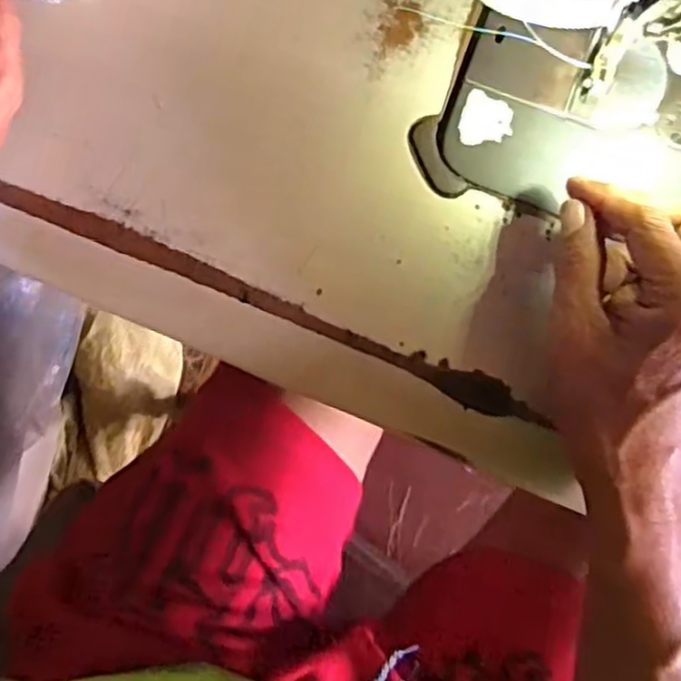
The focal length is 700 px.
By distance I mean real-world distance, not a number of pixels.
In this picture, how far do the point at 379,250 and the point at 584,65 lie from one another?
0.145 meters

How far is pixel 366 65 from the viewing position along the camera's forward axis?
1.129 ft

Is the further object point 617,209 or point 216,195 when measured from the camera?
point 216,195

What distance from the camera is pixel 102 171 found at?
33.5 centimetres

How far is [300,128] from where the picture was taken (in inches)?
13.46

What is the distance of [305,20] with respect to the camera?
33.8 centimetres

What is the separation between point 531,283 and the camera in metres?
0.336

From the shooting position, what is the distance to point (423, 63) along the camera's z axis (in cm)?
34.7

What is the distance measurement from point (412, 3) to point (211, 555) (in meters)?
0.337

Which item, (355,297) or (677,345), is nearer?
(677,345)

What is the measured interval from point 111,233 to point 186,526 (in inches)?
7.94

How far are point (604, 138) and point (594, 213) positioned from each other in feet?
0.230

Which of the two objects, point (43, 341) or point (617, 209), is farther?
point (43, 341)

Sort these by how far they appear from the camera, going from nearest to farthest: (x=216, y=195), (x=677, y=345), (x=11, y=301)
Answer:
1. (x=677, y=345)
2. (x=216, y=195)
3. (x=11, y=301)

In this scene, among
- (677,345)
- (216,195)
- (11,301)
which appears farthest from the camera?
(11,301)

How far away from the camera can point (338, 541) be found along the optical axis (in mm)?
503

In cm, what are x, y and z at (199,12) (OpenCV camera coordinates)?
(-7.2, -16.8, 33.3)

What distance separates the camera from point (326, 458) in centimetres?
46.2

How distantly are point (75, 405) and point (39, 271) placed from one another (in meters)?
0.657

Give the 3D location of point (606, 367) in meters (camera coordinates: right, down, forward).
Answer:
(0.103, 0.007, 0.283)

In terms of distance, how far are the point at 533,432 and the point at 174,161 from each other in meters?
0.215

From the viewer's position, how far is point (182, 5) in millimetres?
332

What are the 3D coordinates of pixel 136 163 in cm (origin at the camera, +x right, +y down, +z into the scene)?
(-10.2, -9.0, 33.7)
